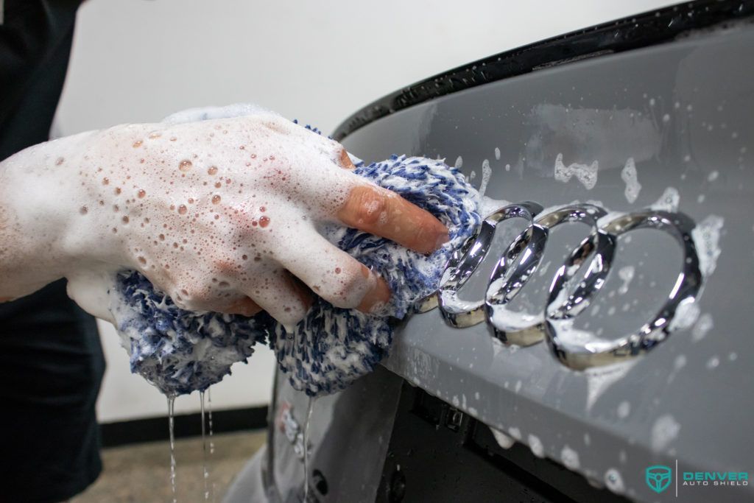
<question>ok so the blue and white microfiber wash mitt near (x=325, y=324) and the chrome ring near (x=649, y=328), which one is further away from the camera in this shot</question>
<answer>The blue and white microfiber wash mitt.</answer>
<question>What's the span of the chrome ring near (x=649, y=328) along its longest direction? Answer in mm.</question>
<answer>69 millimetres.</answer>
